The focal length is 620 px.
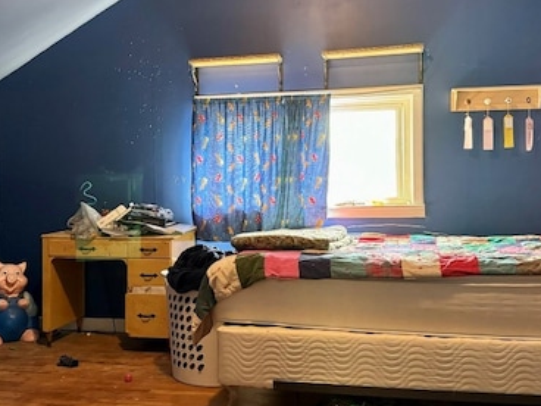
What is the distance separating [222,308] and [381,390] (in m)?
0.77

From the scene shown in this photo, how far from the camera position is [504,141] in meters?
3.98

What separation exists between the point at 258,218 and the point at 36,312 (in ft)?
5.69

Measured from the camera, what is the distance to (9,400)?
122 inches

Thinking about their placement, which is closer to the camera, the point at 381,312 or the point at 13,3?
the point at 381,312

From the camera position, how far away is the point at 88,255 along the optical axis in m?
4.04

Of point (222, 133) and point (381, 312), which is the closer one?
point (381, 312)

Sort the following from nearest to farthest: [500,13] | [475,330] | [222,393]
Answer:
1. [475,330]
2. [222,393]
3. [500,13]

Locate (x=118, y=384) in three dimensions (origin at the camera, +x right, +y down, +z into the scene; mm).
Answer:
(-835, 993, 3383)

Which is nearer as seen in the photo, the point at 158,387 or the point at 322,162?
the point at 158,387

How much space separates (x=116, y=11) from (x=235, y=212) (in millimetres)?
1756

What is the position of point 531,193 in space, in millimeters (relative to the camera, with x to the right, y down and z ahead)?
(1641, -63, 4019)

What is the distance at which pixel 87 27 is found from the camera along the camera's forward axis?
455 centimetres

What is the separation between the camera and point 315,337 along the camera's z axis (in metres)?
2.72

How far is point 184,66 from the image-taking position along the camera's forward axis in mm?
4421

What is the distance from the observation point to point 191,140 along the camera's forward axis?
4.37 m

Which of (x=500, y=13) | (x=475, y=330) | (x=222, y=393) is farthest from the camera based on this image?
(x=500, y=13)

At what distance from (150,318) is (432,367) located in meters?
1.96

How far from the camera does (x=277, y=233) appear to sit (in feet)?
10.0

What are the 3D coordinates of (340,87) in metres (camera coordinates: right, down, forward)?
(0.47, -0.79, 4.24)

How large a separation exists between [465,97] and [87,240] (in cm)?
262

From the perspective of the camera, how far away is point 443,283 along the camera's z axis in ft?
8.75

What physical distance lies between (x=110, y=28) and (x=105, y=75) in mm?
351
